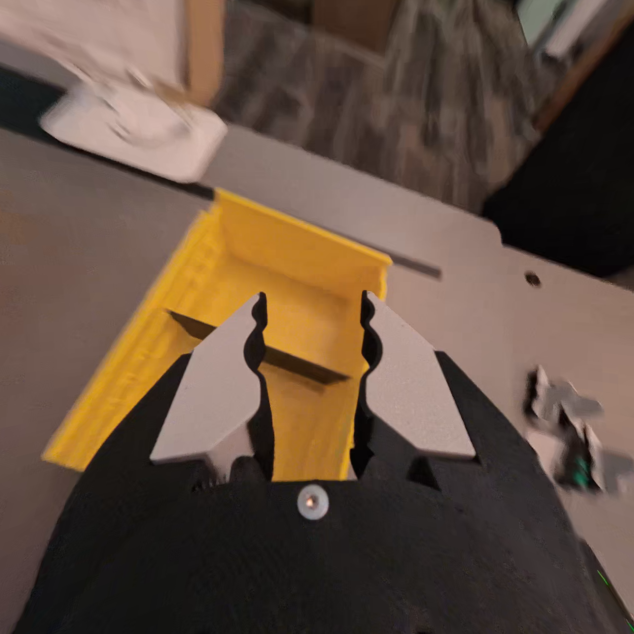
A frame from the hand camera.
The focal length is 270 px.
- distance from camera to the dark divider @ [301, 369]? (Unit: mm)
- 312 millimetres
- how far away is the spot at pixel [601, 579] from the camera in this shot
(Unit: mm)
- 333 millimetres
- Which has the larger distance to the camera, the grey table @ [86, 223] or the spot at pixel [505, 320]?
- The spot at pixel [505, 320]
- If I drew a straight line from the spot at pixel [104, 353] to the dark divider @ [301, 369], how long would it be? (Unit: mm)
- 230 millimetres
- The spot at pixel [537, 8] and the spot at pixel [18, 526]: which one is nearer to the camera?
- The spot at pixel [18, 526]
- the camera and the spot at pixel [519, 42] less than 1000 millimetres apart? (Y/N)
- N
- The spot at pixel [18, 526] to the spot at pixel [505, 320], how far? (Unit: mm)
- 651 millimetres
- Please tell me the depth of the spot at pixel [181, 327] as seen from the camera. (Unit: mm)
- 303 millimetres
